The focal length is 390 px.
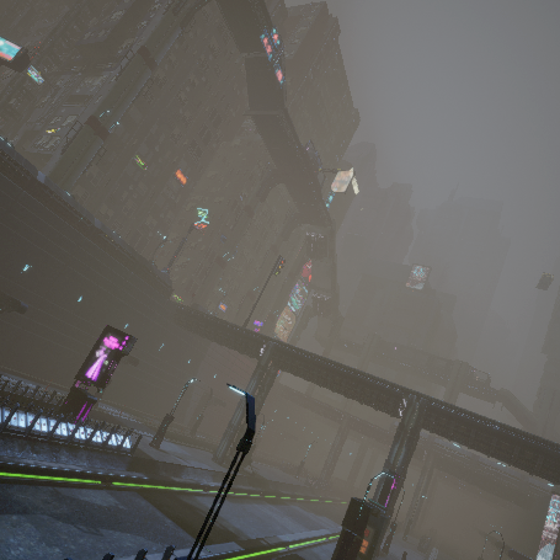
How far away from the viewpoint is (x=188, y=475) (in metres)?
27.1

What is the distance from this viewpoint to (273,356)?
3673 centimetres

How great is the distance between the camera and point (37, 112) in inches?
1813

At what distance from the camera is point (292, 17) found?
77.4m

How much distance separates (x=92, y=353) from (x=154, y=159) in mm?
33216

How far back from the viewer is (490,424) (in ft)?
95.4

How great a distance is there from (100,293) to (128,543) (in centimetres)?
2456

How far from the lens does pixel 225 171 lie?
71210 millimetres

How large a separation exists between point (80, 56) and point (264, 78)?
23.1m

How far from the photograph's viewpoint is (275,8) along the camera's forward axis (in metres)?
61.5

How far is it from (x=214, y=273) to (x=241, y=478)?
2809 cm

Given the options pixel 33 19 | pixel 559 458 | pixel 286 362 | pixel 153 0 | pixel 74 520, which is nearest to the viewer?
pixel 74 520

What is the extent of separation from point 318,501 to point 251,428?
163 ft

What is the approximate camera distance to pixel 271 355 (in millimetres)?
37274

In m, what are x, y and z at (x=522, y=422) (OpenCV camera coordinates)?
(42.12, 25.13, 70.92)

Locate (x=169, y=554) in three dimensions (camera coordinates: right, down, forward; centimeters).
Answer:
(-299, 735, 1006)

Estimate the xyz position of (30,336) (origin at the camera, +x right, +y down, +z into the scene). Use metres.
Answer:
(-20.03, 4.54, 30.01)

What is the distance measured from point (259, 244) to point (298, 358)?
41.9 metres

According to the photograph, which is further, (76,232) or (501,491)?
(501,491)

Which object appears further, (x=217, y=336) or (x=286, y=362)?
(x=217, y=336)

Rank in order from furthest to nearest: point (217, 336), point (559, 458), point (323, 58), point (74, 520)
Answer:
point (323, 58)
point (217, 336)
point (559, 458)
point (74, 520)

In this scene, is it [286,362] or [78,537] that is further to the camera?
[286,362]

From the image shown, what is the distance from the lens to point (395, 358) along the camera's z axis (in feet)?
263
